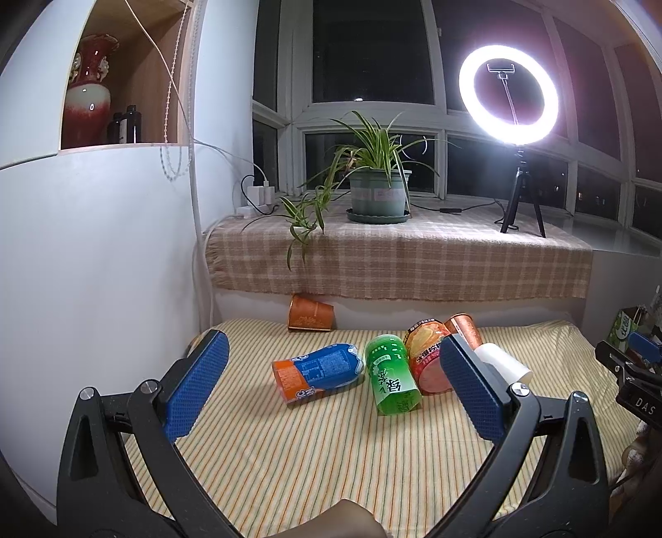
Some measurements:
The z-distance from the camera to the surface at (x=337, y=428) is 11.0 inches.
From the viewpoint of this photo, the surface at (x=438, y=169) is 42.0 inches away.
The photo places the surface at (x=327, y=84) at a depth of 39.5 inches.
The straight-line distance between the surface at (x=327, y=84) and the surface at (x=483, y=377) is 50.7 inches.
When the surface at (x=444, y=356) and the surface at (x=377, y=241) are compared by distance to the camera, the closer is the surface at (x=444, y=356).
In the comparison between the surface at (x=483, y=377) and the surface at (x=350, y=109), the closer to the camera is the surface at (x=483, y=377).
